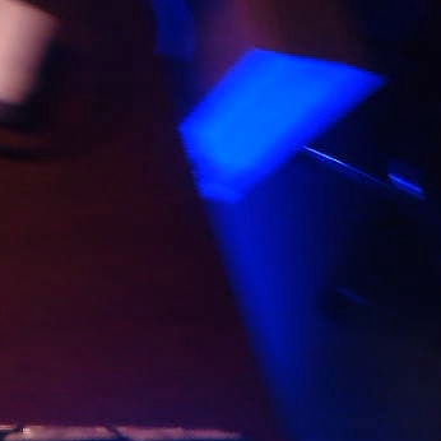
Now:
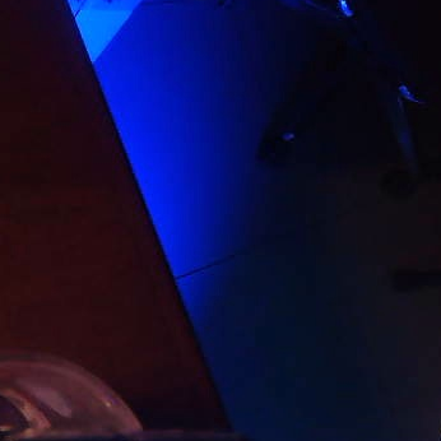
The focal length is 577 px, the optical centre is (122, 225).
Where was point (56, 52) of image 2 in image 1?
[190, 227]
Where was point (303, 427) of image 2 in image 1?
out of view
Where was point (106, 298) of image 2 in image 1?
[221, 407]
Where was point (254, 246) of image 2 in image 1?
[308, 397]
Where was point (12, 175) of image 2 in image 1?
[159, 309]
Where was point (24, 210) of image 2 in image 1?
[167, 335]
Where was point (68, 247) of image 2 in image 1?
[195, 365]
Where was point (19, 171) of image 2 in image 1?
[164, 307]
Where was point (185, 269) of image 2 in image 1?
hidden
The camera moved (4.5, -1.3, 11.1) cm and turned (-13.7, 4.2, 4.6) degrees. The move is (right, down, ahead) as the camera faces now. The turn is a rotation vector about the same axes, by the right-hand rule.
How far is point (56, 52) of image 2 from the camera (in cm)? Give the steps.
Same point in image 1: (190, 227)
Lens distortion: small
With the camera's turn undone = (190, 227) rotated by (13.7, -4.2, -4.6) degrees = (143, 83)
Parallax in x = 143 - 56 = 87 px
Pixels from centre = 143 - 122 = 21 px
Depth = (focal length * move right - pixels from centre * move ahead) / parallax = (577 * 4.5 - 21 * 11.1) / 87 = (2596.5 - 233.1) / 87 = 2363.4 / 87 = 27.2 cm
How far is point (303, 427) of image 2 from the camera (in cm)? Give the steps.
Same point in image 1: out of view, so can't triangulate
Depth by eye ~ 125.6 cm
